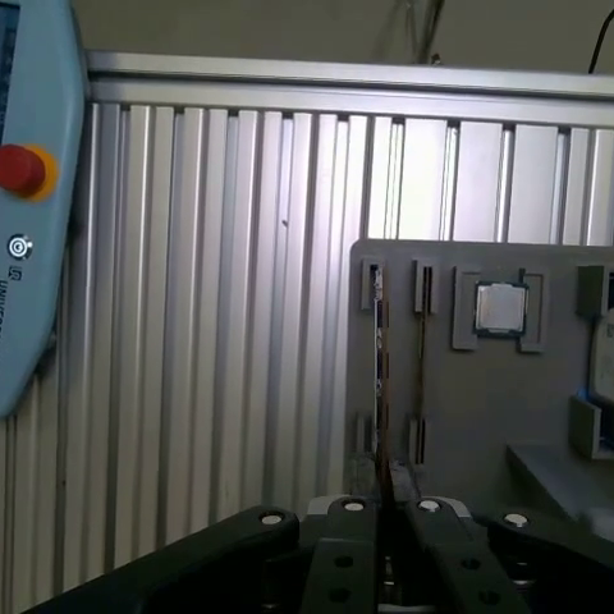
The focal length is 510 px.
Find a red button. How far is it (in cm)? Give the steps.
Pixel: (17, 166)
Opposite edges: (9, 191), (25, 149)
Apparent size = √((25 − 9)² + (191 − 149)²) = 45 px
Physical size ≈ 2.8 cm
Depth = focal length × physical size / apparent size = 510 × 2.8 / 45 = 31.7 cm
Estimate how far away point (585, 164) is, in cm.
35.5
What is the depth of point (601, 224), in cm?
35.6
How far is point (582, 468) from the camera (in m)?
0.36
